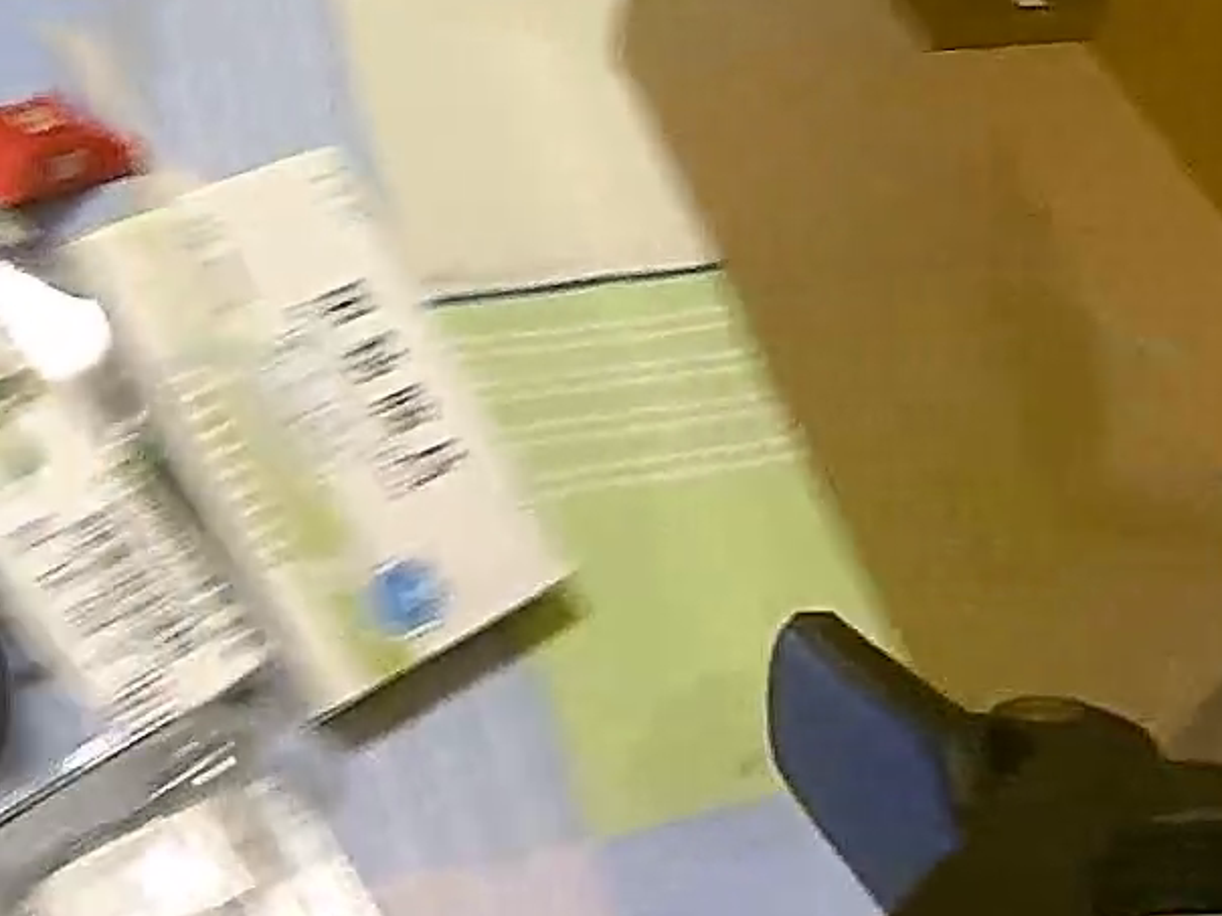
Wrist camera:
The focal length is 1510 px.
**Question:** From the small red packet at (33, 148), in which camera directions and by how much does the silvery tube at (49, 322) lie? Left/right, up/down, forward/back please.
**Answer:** Right: 2 centimeters; down: 5 centimeters; back: 6 centimeters.

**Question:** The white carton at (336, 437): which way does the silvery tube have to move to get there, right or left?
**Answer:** Right.

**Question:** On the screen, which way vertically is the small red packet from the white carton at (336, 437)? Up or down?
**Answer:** Up.

